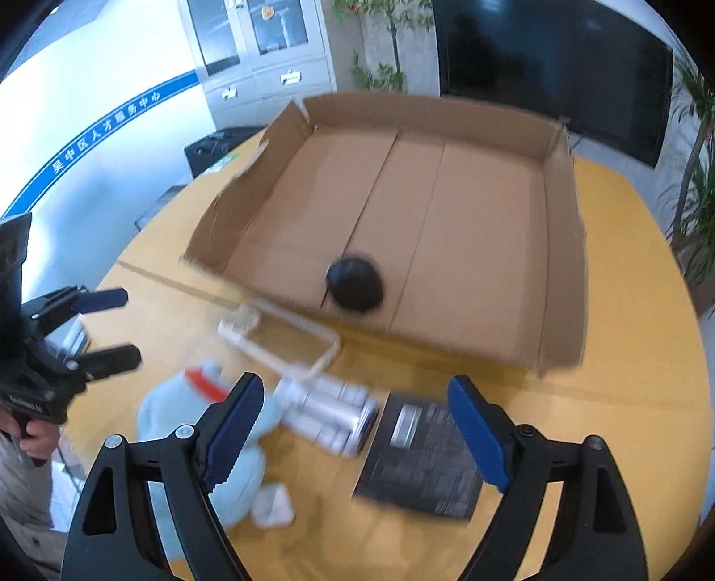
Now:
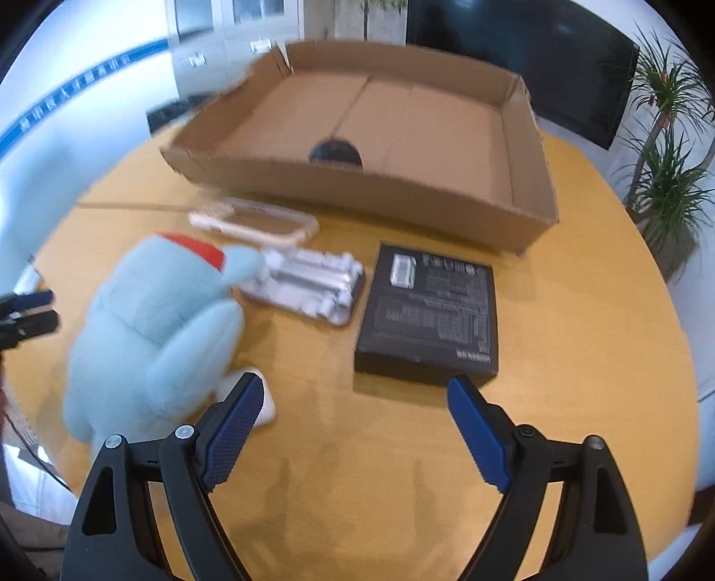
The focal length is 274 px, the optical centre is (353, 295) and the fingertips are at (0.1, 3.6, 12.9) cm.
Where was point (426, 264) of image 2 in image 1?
[429, 420]
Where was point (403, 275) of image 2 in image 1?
[404, 433]
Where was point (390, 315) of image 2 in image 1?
[385, 472]
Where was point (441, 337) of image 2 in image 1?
[424, 496]
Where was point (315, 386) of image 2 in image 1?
[326, 499]
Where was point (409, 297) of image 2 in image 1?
[405, 456]
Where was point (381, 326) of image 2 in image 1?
[375, 483]
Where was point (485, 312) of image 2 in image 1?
[473, 469]
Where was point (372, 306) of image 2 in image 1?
[372, 458]
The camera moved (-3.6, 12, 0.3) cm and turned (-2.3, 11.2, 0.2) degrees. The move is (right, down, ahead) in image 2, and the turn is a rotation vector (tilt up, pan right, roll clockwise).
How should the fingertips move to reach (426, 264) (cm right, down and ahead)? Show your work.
Same point in image 1: (429, 420)
Lens distortion: too large to triangulate
Estimated depth ≈ 20.4 cm
Right of the camera ≈ 5.6 cm
Down from the camera ≈ -2.3 cm
Offset = (right, down, depth) - fingertips = (5.6, -2.3, 20.4) - (0.1, 3.6, 12.9) = (5.5, -5.9, 7.5) cm
Between the fingers? no
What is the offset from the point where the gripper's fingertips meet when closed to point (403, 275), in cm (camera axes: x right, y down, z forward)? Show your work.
Same point in image 1: (404, 433)
Lens distortion: too large to triangulate
Estimated depth ≈ 19.8 cm
Right of the camera = (x - centre x) · depth / focal length = (403 - 353) · 19.8 / 274 = 3.6 cm
Down from the camera = (y - centre y) · depth / focal length = (275 - 295) · 19.8 / 274 = -1.4 cm
Offset = (right, down, depth) - fingertips = (3.6, -1.4, 19.8) - (0.1, 3.6, 12.9) = (3.5, -5.0, 6.9) cm
Between the fingers? no
